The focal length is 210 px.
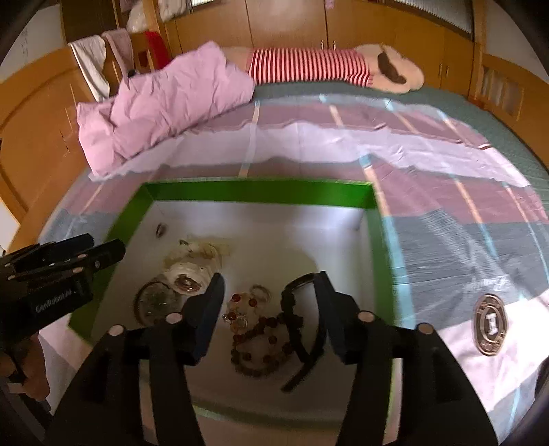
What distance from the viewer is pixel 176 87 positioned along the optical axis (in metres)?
0.454

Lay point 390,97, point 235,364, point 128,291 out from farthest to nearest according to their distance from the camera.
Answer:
point 390,97 → point 128,291 → point 235,364

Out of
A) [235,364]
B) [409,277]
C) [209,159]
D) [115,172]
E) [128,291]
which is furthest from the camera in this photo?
[115,172]

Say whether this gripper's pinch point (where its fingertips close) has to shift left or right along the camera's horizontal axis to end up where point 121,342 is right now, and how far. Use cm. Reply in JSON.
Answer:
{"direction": "left", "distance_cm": 5.7}

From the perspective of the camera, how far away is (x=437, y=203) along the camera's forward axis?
22.7 centimetres

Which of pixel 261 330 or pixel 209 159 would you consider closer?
pixel 261 330

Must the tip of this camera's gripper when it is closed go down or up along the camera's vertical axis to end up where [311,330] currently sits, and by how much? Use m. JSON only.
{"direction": "down", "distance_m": 0.063}

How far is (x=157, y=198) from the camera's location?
0.256 metres

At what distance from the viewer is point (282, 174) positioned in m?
0.325

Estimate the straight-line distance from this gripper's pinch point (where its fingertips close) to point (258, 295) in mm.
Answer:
83

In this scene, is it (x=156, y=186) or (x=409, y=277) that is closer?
(x=409, y=277)

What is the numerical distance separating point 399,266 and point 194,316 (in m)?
0.215

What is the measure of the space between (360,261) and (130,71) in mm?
962

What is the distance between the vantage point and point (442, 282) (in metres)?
0.176

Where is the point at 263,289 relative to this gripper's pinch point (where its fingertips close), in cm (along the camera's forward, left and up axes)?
(7.9, 0.9, -3.0)

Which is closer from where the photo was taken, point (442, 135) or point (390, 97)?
point (442, 135)

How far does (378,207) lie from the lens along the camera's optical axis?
0.167 m

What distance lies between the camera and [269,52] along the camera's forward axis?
27.65 inches

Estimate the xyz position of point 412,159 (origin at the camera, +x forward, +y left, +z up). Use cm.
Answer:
(32.3, -26.9, 12.2)

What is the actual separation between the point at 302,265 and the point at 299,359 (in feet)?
0.326

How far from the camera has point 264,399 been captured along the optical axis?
136 millimetres

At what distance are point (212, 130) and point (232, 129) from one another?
0.056 m

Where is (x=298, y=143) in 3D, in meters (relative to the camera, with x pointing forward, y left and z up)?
(0.384, -0.051, 0.154)

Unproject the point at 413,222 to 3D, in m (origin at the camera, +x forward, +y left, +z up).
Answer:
(0.236, -0.189, 0.001)

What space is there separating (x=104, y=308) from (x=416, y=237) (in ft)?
1.269

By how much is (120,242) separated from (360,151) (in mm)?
373

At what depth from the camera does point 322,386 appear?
13.8 centimetres
